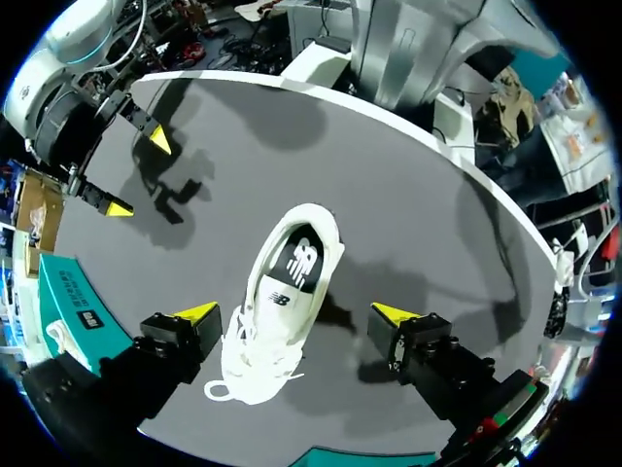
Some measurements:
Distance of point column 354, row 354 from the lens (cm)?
26.5 cm
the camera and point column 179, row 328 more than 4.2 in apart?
no
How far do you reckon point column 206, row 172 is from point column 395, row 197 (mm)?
322 mm
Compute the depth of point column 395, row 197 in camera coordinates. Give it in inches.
12.0 in
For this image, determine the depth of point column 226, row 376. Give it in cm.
22.1 cm
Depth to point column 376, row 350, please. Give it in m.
0.265 m
